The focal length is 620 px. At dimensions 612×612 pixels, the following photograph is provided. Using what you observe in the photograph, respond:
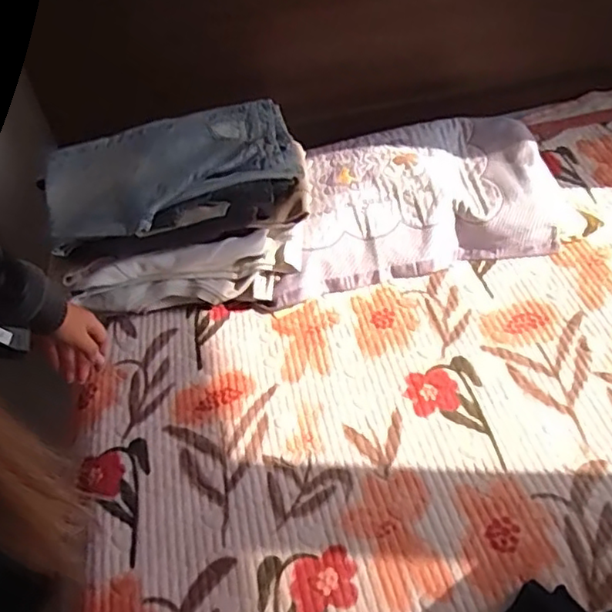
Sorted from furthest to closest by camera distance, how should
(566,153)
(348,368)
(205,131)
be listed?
(566,153), (205,131), (348,368)

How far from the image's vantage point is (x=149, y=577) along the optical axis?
871 millimetres

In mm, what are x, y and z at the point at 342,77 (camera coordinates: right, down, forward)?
(78, -484, 1307)

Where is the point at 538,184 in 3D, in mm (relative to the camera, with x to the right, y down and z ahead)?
(470, -246, 1249)

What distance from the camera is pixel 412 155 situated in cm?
125.4

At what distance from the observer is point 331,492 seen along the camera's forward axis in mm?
930

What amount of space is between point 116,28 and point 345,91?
19.16 inches

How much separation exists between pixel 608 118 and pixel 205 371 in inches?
44.84

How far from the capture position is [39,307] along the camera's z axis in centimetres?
60.3

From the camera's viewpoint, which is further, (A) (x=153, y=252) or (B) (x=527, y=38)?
(B) (x=527, y=38)

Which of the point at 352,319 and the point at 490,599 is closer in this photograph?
the point at 490,599

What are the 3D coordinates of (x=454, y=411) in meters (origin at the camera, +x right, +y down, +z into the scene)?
(0.243, 0.172, 1.010)

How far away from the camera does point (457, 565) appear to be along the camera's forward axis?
0.842m

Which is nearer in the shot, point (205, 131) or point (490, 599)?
point (490, 599)

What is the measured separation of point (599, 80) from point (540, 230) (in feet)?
1.877

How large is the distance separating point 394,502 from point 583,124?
3.491 feet

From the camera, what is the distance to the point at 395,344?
1.112 meters

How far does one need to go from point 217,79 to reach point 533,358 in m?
0.834

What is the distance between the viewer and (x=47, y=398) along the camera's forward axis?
105.6 centimetres

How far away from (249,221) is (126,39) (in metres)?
0.462

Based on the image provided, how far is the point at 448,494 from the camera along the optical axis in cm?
91.8

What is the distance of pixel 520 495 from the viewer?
90.4 centimetres

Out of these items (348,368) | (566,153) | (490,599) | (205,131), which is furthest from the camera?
(566,153)
